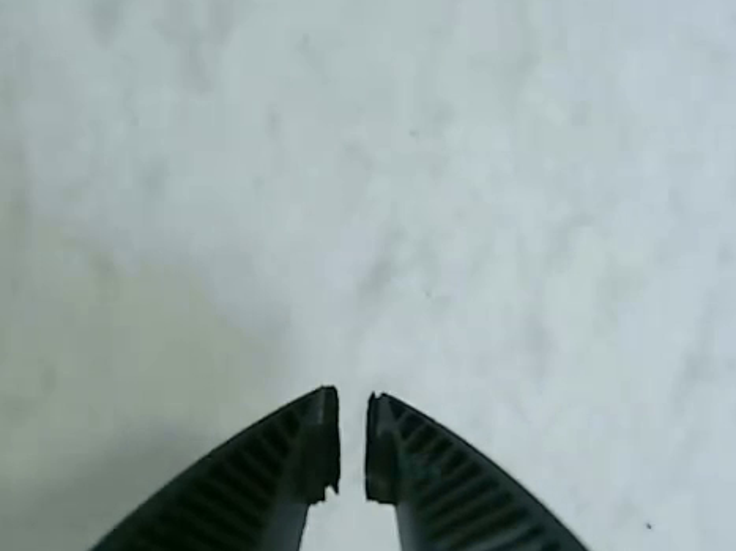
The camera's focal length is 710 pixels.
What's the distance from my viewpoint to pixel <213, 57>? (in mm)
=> Looks like 167 millimetres.
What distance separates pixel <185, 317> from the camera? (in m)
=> It's roughly 0.157 metres from the lens.
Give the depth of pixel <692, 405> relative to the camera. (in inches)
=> Pixel <692, 405> sits about 8.1 inches away.
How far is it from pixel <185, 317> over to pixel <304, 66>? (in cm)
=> About 6.7 centimetres, straight-line.
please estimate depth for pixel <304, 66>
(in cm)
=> Looks like 17.5 centimetres.
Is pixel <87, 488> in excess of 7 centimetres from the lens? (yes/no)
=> Yes
